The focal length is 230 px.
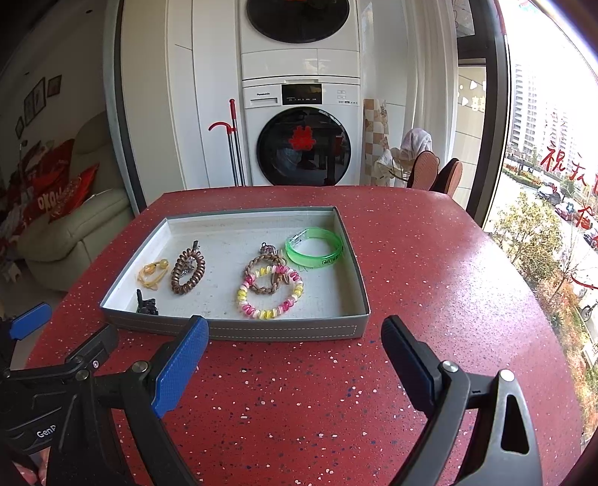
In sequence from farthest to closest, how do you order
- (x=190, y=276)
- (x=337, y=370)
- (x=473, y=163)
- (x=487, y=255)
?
1. (x=473, y=163)
2. (x=487, y=255)
3. (x=190, y=276)
4. (x=337, y=370)

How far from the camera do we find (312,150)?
1.141m

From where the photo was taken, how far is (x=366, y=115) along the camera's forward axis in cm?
108.9

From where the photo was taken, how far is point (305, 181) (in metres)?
1.248

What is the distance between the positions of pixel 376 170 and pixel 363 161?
0.860 feet

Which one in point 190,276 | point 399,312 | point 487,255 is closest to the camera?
point 399,312

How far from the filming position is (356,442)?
121 mm

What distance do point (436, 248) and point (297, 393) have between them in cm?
29.2

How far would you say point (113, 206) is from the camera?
0.860 metres

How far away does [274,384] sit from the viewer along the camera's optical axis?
0.167 meters

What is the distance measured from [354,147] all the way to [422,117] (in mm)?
409

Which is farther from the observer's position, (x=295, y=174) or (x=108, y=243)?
(x=295, y=174)

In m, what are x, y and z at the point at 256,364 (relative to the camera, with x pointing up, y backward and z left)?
(-0.108, -0.183, 0.037)

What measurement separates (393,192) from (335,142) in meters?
0.745

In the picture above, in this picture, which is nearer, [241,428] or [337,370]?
[241,428]

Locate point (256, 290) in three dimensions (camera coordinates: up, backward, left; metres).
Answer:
(-0.052, -0.249, 0.047)

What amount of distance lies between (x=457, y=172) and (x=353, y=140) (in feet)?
1.862

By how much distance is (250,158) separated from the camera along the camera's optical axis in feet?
3.870

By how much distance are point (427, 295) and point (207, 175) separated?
129.2 cm

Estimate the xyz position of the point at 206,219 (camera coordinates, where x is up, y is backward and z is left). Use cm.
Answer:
(4.0, -35.8, 15.1)

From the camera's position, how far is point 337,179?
123.4 cm

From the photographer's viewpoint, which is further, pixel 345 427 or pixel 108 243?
pixel 108 243

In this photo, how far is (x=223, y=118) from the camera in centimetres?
106.1
